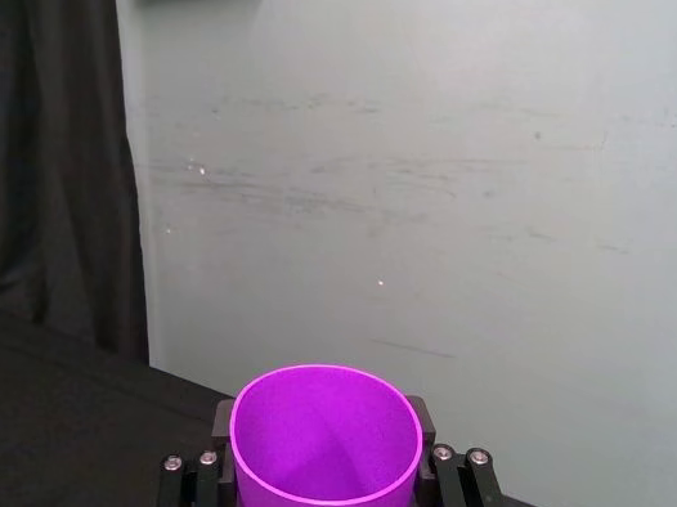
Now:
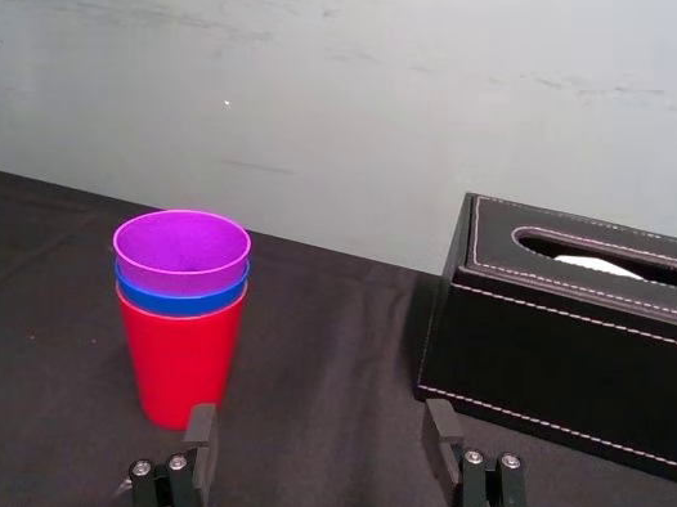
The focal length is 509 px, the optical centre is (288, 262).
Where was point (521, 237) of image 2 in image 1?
out of view
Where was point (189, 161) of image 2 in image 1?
[341, 339]
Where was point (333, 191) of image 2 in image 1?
[505, 378]
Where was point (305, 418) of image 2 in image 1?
out of view
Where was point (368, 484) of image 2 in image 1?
out of view
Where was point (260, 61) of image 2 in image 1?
[416, 241]
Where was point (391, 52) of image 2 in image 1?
[569, 229]
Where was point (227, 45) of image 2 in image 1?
[381, 227]
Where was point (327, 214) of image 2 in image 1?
[499, 404]
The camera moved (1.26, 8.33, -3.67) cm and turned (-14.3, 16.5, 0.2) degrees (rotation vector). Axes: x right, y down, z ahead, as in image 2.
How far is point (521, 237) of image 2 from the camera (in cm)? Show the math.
In image 1: out of view, so can't triangulate
Depth ≈ 31.6 cm
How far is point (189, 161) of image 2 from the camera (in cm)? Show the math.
In image 1: (341, 339)
Lens distortion: small
Corrected for the turn = (341, 339) rotated by (14.3, -16.5, -0.2) degrees = (193, 211)
Shift in y = 211 − 161 = 50 px
Pixels from centre = 211 − 262 = -51 px
Depth = (focal length × move down − pixels from centre × move ahead) ÷ shift = (509 × 8.33 − (-51) × (-3.67)) ÷ 50 = (4239.97 − 187.17) ÷ 50 = 4052.8 ÷ 50 = 81.1 cm
